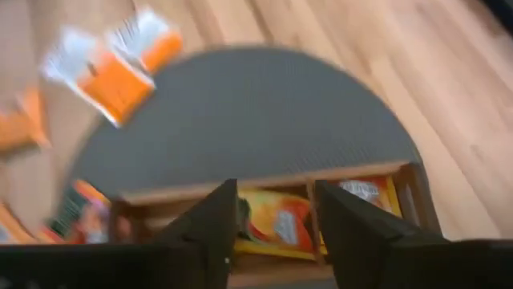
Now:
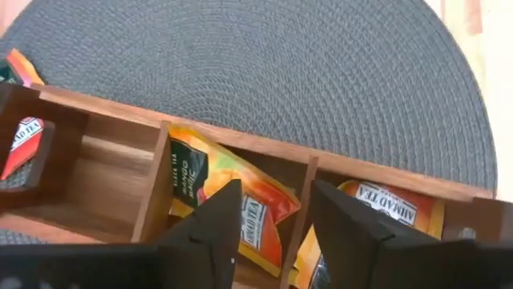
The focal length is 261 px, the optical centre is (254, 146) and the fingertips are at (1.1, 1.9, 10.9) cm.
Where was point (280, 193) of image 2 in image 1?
[298, 204]
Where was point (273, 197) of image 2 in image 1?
[296, 208]
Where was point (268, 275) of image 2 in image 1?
[310, 259]
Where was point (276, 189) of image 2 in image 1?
[297, 202]
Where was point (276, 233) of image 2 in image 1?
[305, 230]
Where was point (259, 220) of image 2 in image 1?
[292, 224]
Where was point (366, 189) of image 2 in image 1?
[344, 183]
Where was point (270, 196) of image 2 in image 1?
[294, 208]
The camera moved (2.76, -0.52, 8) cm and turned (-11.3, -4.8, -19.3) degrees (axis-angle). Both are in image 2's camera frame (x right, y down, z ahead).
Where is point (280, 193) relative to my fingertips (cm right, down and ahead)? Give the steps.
In image 1: (298, 204)
Lens distortion: small
Corrected for the turn = (298, 204) rotated by (11.3, 4.8, 19.3) degrees = (306, 168)
Parallax in x = 306 - 280 = 26 px
Pixels from centre = 306 - 254 = 52 px
Depth = (focal length * move right - pixels from centre * move ahead) / parallax = (261 * 2.76 - 52 * 8) / 26 = (720.36 - 416) / 26 = 304.36 / 26 = 11.7 cm
Right of the camera = (x - centre x) * depth / focal length = (280 - 254) * 11.7 / 261 = 1.2 cm
Down from the camera = (y - centre y) * depth / focal length = (193 - 146) * 11.7 / 261 = 2.1 cm
From the fingertips = (right, down, depth) - fingertips = (1.2, 2.1, 11.7) - (1.1, 1.9, 10.9) = (0.1, 0.2, 0.8) cm
If I closed now, would that point be between the fingertips? maybe
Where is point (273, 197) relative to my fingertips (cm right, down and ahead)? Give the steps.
In image 1: (296, 208)
Lens distortion: small
Corrected for the turn = (296, 208) rotated by (11.3, 4.8, 19.3) degrees = (303, 171)
Parallax in x = 303 - 273 = 30 px
Pixels from centre = 303 - 254 = 49 px
Depth = (focal length * move right - pixels from centre * move ahead) / parallax = (261 * 2.76 - 49 * 8) / 30 = (720.36 - 392) / 30 = 328.36 / 30 = 10.9 cm
Right of the camera = (x - centre x) * depth / focal length = (273 - 254) * 10.9 / 261 = 0.8 cm
Down from the camera = (y - centre y) * depth / focal length = (197 - 146) * 10.9 / 261 = 2.1 cm
From the fingertips = (right, down, depth) - fingertips = (0.8, 2.1, 10.9) - (1.1, 1.9, 10.9) = (-0.3, 0.2, 0.0) cm
If I closed now, would that point be between the fingertips? yes
